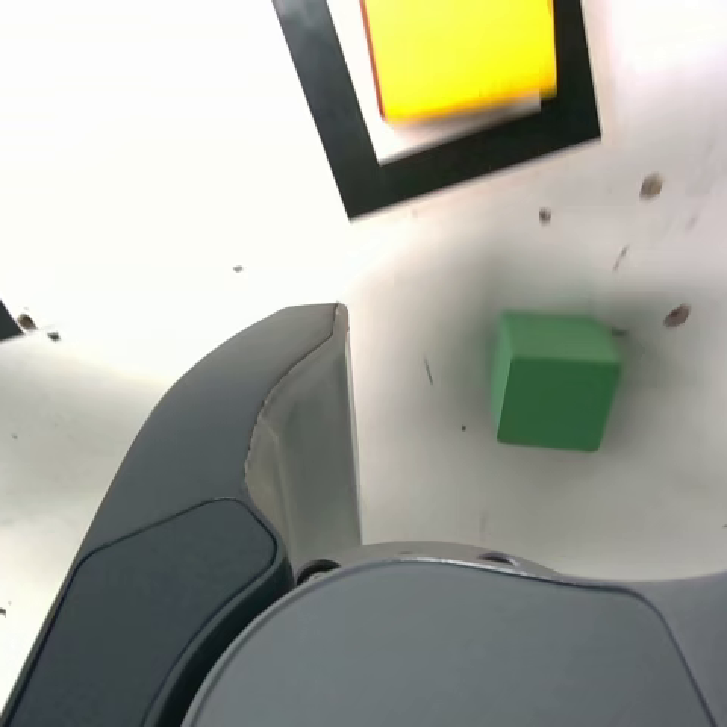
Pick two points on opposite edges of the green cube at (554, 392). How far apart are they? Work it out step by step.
Real span ≈ 5.6 cm
Opposite edges: (552, 448), (559, 313)
Span in pixels = sqrt((559 - 552)^2 + (448 - 313)^2) = 135 px
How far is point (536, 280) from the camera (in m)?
0.240
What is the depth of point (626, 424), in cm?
26.7
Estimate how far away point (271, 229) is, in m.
0.243
